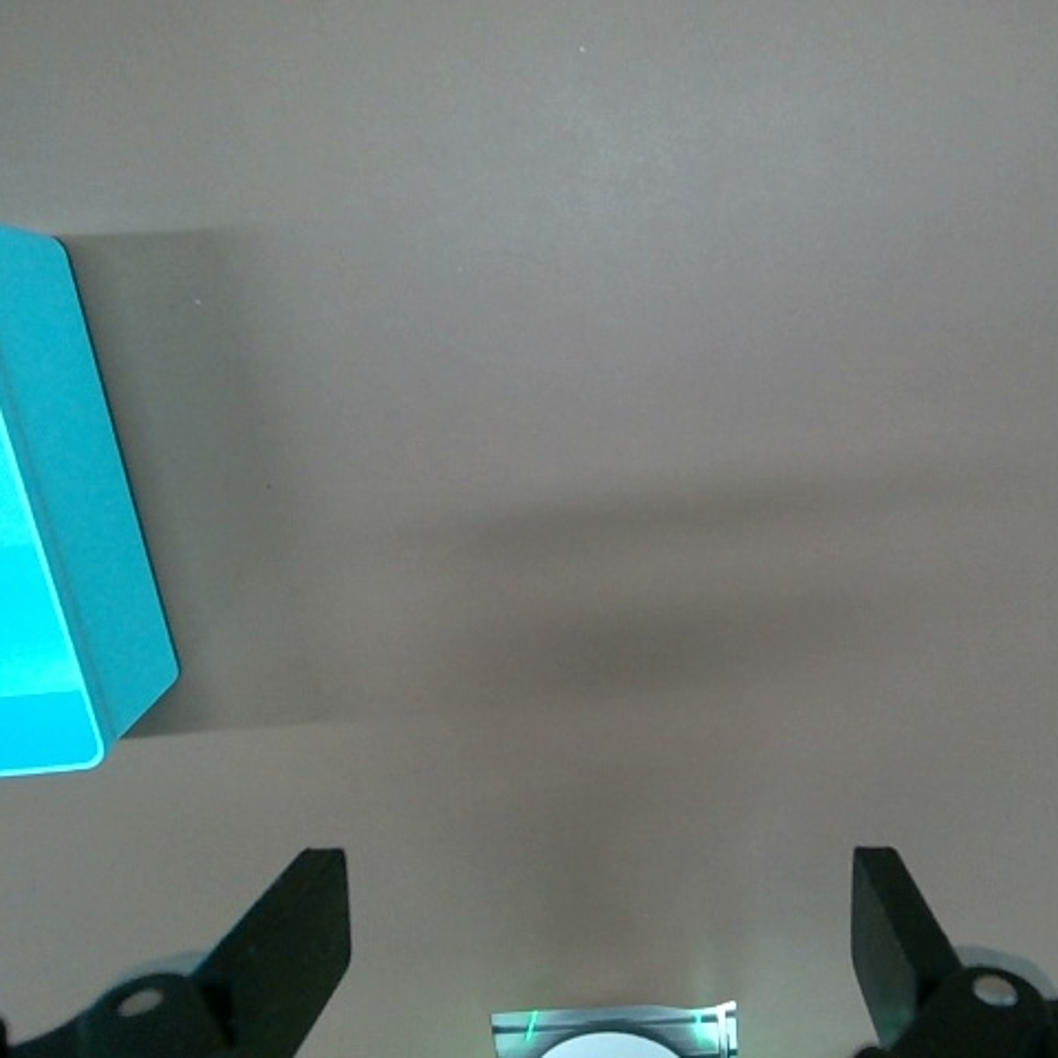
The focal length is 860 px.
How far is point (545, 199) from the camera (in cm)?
51.3
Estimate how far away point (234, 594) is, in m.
0.585
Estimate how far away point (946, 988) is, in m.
0.107
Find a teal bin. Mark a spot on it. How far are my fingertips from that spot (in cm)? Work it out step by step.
Where the fingertips would meet: at (603, 861), depth ≈ 16.4 cm
Teal bin: at (29, 699), depth ≈ 59.4 cm
Forward = object depth − fingertip depth = 59.4 − 16.4 = 43.0 cm
Right of the fingertips ≈ -43.0 cm
Down from the fingertips ≈ 5.1 cm
Distance = √(forward² + right² + down²) = √(43.0² + (-43.0)² + 5.1²) = 61.0 cm
